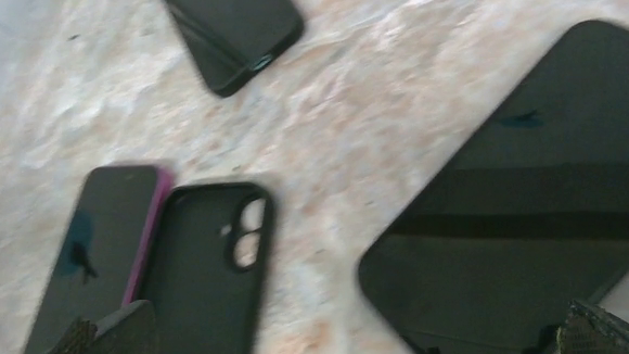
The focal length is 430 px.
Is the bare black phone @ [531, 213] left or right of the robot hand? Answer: Right
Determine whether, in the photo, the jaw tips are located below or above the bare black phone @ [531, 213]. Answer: Below
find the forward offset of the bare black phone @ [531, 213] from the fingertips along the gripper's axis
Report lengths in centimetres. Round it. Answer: 6 centimetres
